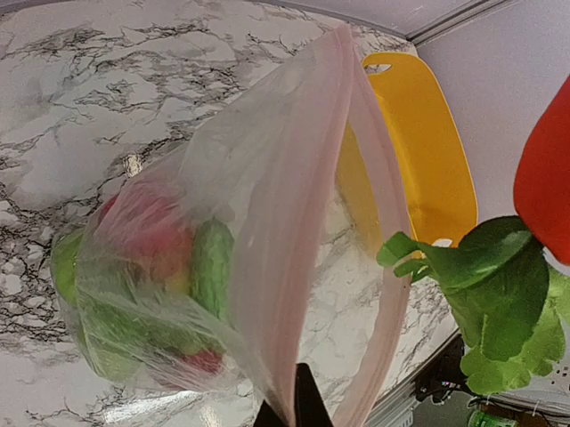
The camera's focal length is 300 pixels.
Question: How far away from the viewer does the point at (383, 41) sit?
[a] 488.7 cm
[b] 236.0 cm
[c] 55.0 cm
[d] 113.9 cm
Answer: [c]

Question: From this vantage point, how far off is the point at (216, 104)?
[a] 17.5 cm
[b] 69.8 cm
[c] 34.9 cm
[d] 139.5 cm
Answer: [c]

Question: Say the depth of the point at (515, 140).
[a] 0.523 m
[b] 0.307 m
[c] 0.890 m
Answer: [a]

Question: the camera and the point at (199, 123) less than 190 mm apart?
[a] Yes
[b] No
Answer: [b]

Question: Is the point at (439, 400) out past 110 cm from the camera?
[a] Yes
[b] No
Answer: [b]

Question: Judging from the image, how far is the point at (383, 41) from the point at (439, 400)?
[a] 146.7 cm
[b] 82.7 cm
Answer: [b]

